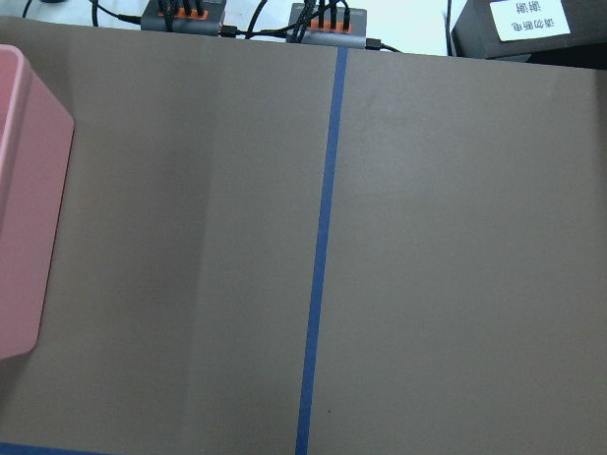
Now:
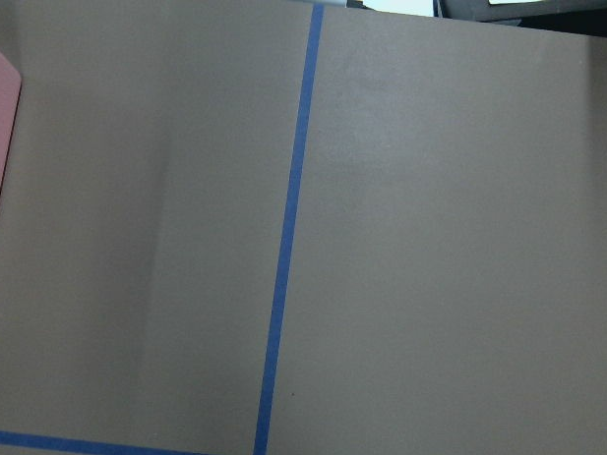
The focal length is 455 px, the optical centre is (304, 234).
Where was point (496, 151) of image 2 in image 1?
[512, 179]
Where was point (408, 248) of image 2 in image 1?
[433, 271]
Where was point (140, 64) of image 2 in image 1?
[181, 107]
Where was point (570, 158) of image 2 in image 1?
[581, 184]
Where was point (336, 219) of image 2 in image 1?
[365, 245]
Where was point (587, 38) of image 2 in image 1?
[594, 72]
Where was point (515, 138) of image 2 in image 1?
[529, 166]
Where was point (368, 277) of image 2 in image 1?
[396, 299]
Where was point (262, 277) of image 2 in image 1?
[297, 301]
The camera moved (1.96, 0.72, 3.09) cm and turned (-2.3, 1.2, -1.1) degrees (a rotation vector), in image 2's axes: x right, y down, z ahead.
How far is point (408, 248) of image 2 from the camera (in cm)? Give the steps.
Same point in image 1: (433, 271)
Lens distortion: small
Without the rotation = (433, 271) rotated by (2.3, -1.2, 1.1) degrees = (422, 255)
Disparity in x = 422 - 408 = 14 px
Pixels from centre = 422 - 304 = 118 px
Depth = (focal length × move right - pixels from centre × move ahead) / disparity = (455 × 1.96 - 118 × 3.09) / 14 = (891.8 - 364.62) / 14 = 527.18 / 14 = 37.7 cm
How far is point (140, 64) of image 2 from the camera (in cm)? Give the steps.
Same point in image 1: (181, 107)
Lens distortion: small
Without the rotation = (181, 107) rotated by (2.3, -1.2, 1.1) degrees = (172, 84)
Disparity in x = 172 - 140 = 32 px
Pixels from centre = 172 - 304 = -132 px
Depth = (focal length × move right - pixels from centre × move ahead) / disparity = (455 × 1.96 - (-132) × 3.09) / 32 = (891.8 - (-407.88)) / 32 = 1299.68 / 32 = 40.6 cm
